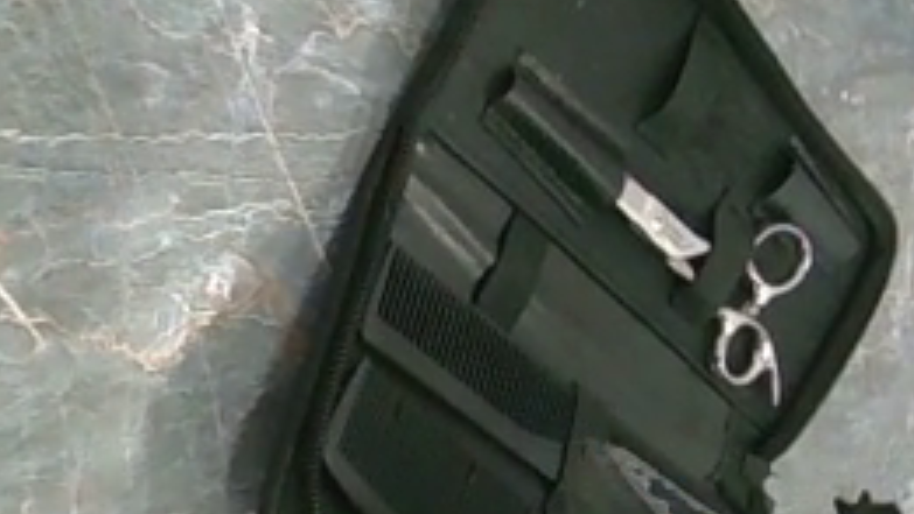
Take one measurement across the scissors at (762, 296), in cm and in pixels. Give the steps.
Physical size ~ 5.6 cm
Edges: (742, 385), (781, 221)
Apparent size = sqrt((781 - 742)**2 + (385 - 221)**2) = 169 px
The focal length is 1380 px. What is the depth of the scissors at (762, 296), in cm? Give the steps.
Depth = focal length * physical size / apparent size = 1380 * 5.6 / 169 = 45.7 cm
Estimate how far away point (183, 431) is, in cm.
33.3
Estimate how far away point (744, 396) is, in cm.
46.1
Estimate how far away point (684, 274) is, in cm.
42.6
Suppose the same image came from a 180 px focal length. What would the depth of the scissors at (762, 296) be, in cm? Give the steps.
Depth = focal length * physical size / apparent size = 180 * 5.6 / 169 = 6.0 cm
